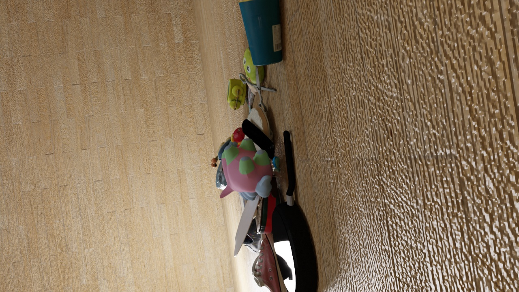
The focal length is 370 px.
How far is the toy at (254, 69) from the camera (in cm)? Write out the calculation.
Edges: (246, 48), (256, 84)
Actual size ≈ 9.2 cm
Apparent size = √((256 - 246)² + (84 - 48)²) = 37 px
Distance = focal length · actual size / apparent size = 370 · 9.2 / 37 = 92.0 cm
